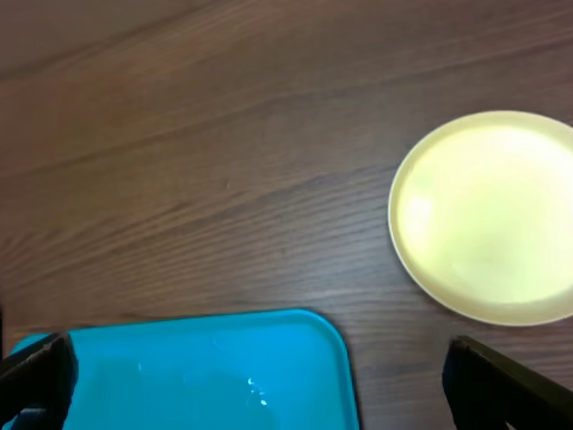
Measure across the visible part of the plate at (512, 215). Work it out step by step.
True size ≈ 18.7 cm
Edges: (512, 111), (512, 325)
Apparent size = 325 - 111 = 214 px
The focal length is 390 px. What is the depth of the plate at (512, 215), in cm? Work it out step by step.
Distance from the camera = focal length · true size / apparent size = 390 · 18.7 / 214 = 34.1 cm
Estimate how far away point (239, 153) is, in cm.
44.7
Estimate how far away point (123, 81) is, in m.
0.52
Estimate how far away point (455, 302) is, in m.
0.34
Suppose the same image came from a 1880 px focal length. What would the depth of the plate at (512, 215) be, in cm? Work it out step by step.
Distance from the camera = focal length · true size / apparent size = 1880 · 18.7 / 214 = 164.3 cm
